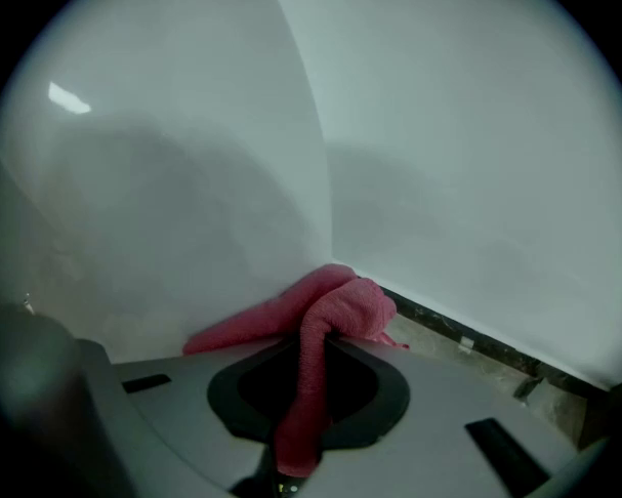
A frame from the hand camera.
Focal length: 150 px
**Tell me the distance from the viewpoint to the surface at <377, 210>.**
26.0cm

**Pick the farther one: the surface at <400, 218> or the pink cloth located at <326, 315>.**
the surface at <400, 218>

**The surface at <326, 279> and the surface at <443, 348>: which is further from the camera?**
the surface at <443, 348>

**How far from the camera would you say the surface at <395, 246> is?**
27.6cm

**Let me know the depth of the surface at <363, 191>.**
25.7cm

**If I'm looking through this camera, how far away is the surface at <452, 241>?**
18.8cm

